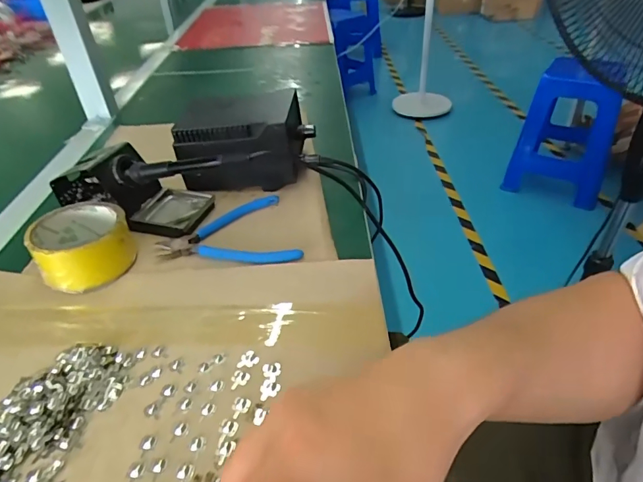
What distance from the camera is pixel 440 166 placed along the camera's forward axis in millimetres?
2234

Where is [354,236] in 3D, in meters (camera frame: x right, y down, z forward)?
(0.037, -0.005, 0.483)

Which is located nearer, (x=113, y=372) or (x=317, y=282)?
(x=113, y=372)

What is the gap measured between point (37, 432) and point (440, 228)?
5.036ft

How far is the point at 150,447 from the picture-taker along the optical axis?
29.0 cm

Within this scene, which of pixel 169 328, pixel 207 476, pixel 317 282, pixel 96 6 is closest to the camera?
pixel 207 476

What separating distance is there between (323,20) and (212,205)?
100.5cm

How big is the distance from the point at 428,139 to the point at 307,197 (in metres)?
2.14

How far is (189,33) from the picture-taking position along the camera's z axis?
4.368ft

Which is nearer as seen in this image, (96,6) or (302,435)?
(302,435)

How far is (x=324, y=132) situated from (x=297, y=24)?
1.931ft

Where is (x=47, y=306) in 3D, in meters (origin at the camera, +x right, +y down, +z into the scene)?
(-0.248, 0.059, 0.395)

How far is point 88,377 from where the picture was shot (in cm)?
33.1

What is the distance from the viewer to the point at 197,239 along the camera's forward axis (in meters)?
0.46

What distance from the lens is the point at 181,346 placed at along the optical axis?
1.159 feet

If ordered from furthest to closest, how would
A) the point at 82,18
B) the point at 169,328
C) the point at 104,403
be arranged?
the point at 82,18, the point at 169,328, the point at 104,403

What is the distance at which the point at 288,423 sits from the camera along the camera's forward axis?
0.682 feet

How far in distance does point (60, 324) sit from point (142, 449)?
152mm

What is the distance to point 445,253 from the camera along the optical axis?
1.63m

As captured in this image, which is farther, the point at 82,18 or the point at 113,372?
the point at 82,18

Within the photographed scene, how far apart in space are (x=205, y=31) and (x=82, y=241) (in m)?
1.06

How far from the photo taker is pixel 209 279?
0.41 m

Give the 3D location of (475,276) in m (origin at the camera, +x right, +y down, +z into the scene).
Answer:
(0.568, 0.132, 1.610)
